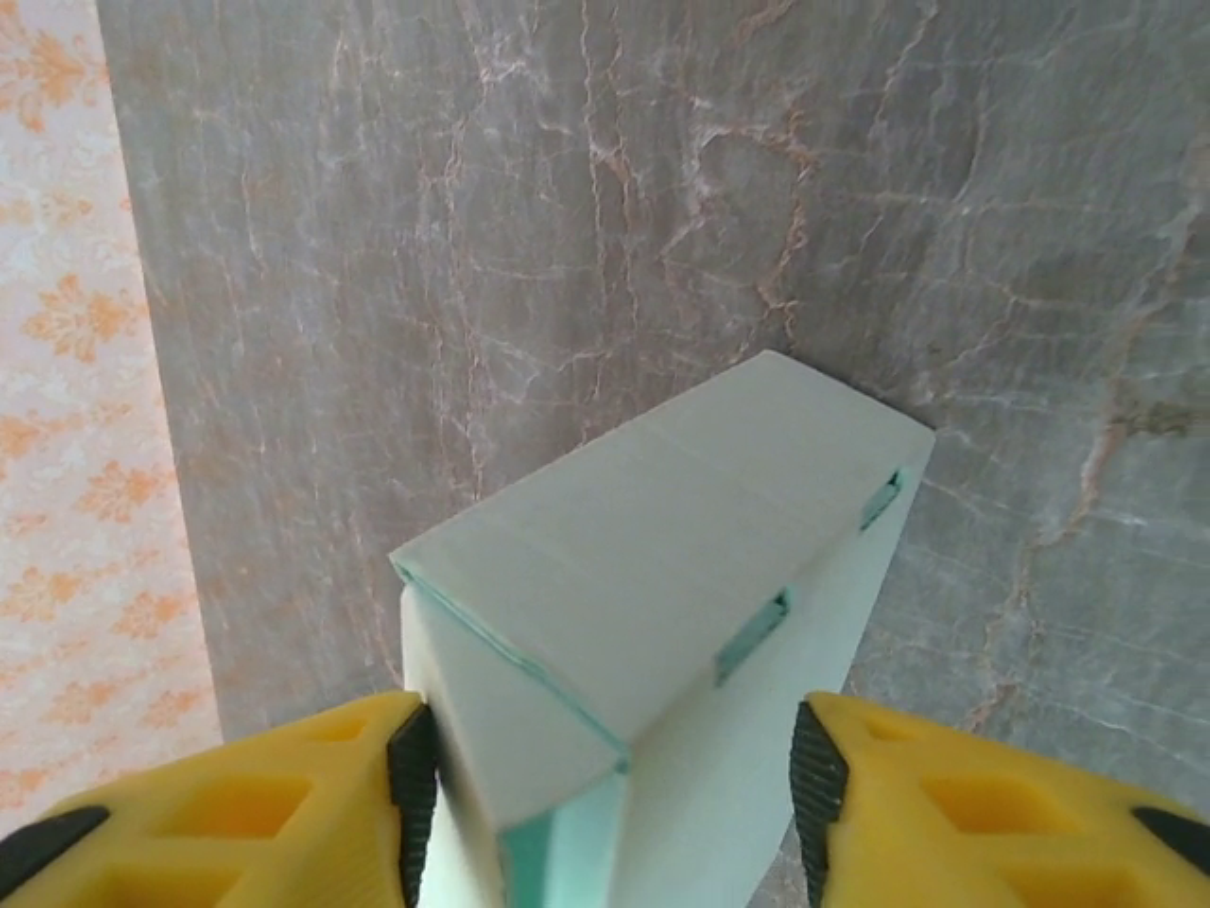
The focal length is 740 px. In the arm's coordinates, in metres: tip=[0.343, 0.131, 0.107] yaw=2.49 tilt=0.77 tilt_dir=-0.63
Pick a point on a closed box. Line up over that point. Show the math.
Closed box: pixel (662, 532)
Going straight down, the gripper lands at: (615, 726)
Offset right in the image ≈ -0.010 m, after correcting for the viewing angle (in raw pixels, the point is right of the landing spot)
Offset up in the image ≈ 0.014 m
Image right, in the arm's axes = (cos(yaw), sin(yaw)) = (cos(2.49), sin(2.49)) = (-0.795, 0.606)
Image up, in the arm's axes = (-sin(yaw), cos(yaw)) = (-0.606, -0.795)
Move = offset right × image right + offset up × image up = -0.010 × (-0.795, 0.606) + 0.014 × (-0.606, -0.795) = (-0.001, -0.017) m
New position = tip + move = (0.343, 0.131) + (-0.001, -0.017) = (0.342, 0.114) m
Distance to move = √((-0.001)² + (-0.017)²) = 0.017 m
Lined up already (within 0.02 m)? 0.017 < 0.02, so yes
